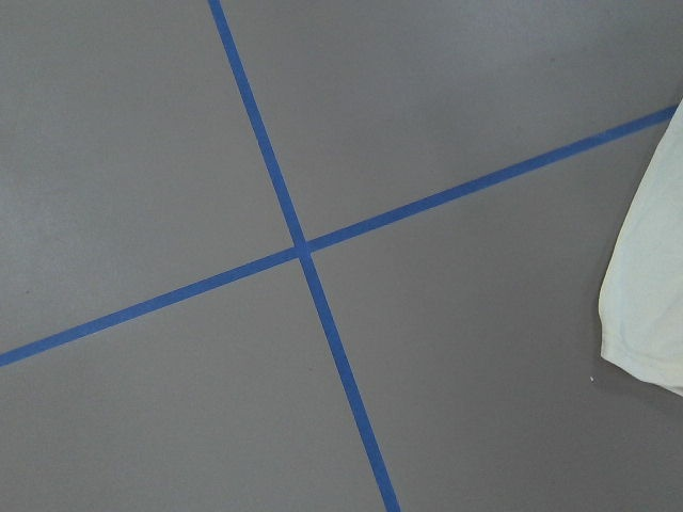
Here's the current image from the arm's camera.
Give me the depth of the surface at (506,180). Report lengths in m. 0.410 metres.
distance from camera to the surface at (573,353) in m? 0.381 metres.
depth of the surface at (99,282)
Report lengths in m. 0.410 metres.
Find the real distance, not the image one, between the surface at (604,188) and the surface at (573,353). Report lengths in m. 0.137 metres.
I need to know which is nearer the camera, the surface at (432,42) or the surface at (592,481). The surface at (592,481).
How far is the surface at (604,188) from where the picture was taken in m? 0.405 metres.
